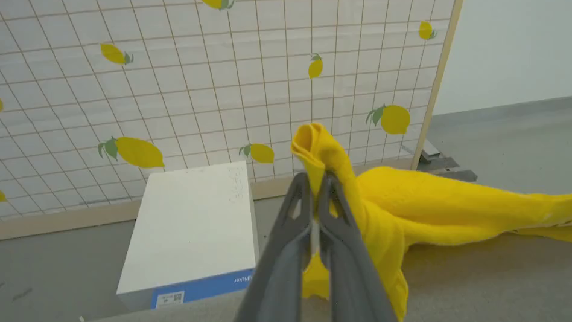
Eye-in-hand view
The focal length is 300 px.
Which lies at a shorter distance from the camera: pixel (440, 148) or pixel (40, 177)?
pixel (40, 177)
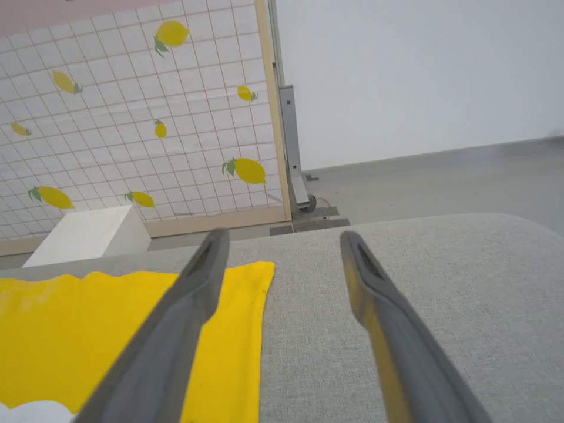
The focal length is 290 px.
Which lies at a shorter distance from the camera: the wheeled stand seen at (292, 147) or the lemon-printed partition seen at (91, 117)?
the lemon-printed partition
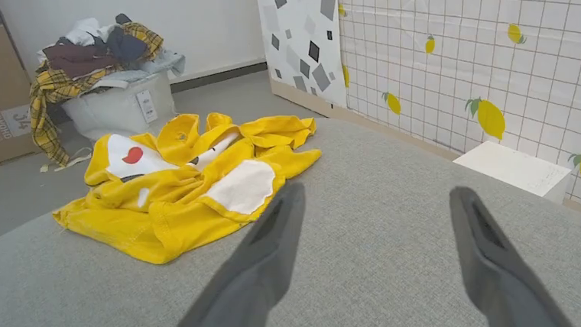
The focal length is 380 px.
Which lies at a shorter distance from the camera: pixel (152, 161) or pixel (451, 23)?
pixel (152, 161)
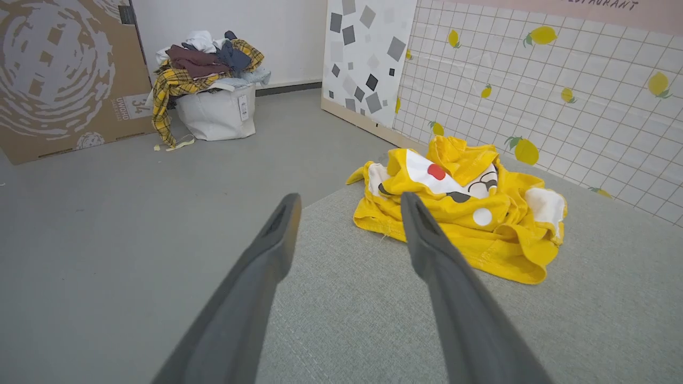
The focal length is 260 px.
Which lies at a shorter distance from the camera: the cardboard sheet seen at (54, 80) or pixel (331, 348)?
pixel (331, 348)
